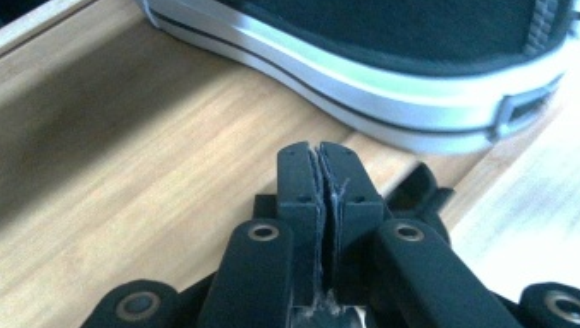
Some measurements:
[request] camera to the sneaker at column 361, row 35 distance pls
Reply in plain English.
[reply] From the lens, the sneaker at column 361, row 35 is about 12.5 cm away.
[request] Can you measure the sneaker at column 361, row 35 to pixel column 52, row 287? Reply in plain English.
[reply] Pixel column 52, row 287 lies at a distance from the sneaker at column 361, row 35 of about 13.4 cm.
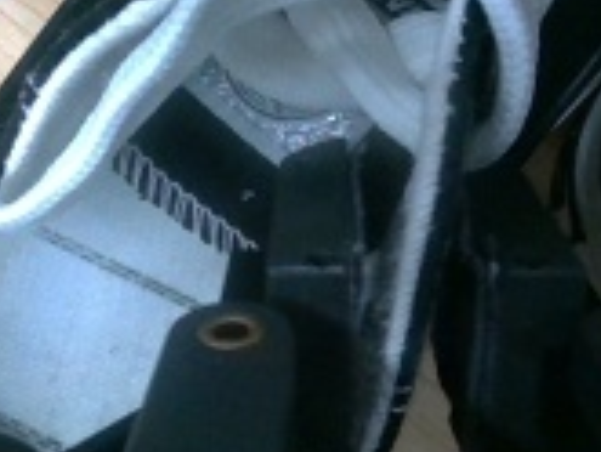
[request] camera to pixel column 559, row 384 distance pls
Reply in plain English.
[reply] From the lens, pixel column 559, row 384 is about 7.8 cm away.
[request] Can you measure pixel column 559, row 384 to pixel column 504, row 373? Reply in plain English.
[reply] Pixel column 504, row 373 lies at a distance from pixel column 559, row 384 of about 0.5 cm.
